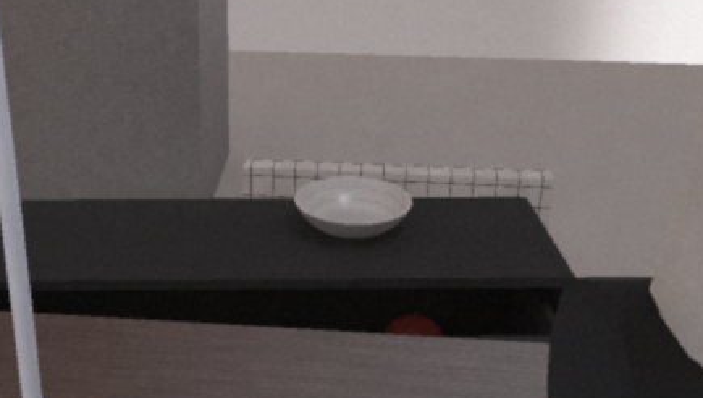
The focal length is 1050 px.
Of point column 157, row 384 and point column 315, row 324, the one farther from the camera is point column 315, row 324.
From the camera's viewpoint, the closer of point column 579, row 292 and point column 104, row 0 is point column 579, row 292.
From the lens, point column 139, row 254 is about 110.9 cm away.
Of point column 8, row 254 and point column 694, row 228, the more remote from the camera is point column 8, row 254.
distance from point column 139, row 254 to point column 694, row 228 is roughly 86.2 cm
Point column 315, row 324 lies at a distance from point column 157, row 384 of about 59.6 cm.
